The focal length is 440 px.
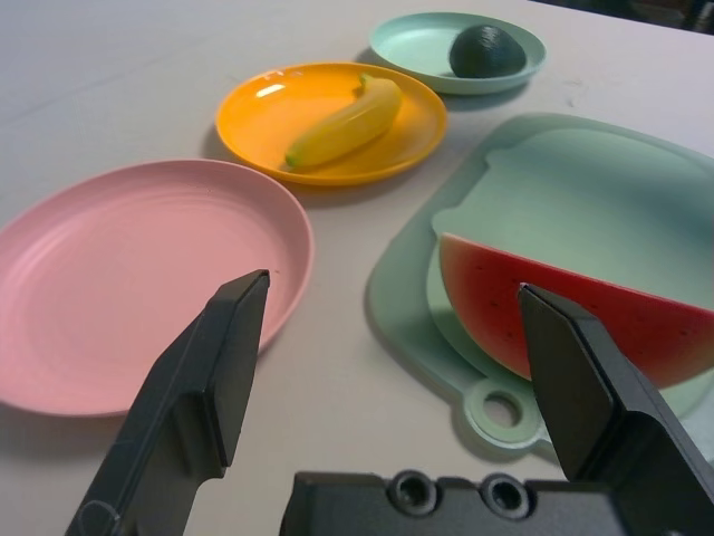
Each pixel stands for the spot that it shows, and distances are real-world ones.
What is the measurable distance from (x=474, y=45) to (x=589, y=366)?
0.442m

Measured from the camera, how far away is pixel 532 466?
20.1 cm

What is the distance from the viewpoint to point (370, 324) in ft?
0.849

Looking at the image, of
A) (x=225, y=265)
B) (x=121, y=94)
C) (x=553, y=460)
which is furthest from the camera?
(x=121, y=94)

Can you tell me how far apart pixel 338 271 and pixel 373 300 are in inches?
1.29

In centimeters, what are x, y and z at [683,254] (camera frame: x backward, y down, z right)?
(-29.1, -1.1, 21.9)

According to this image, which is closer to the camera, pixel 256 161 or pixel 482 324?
pixel 482 324

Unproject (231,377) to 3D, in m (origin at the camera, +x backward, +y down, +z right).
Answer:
(-0.095, 0.023, -0.027)

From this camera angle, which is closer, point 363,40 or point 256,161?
point 256,161

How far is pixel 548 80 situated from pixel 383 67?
0.602 feet

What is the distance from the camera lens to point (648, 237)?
0.304 m

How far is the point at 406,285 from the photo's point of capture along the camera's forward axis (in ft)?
0.914

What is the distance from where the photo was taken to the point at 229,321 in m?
0.097

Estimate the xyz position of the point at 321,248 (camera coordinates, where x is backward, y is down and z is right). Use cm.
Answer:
(-30.3, -1.5, -2.4)

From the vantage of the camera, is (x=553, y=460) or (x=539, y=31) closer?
(x=553, y=460)

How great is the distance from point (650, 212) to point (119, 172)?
39.1 centimetres

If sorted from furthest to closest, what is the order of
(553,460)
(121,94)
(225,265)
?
(121,94) → (225,265) → (553,460)

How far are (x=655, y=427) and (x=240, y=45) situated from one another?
0.587m

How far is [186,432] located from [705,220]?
0.376 meters

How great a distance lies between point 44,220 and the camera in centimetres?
28.9

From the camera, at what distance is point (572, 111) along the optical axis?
436 mm

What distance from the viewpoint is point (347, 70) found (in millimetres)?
451

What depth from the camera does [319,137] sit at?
0.352 meters
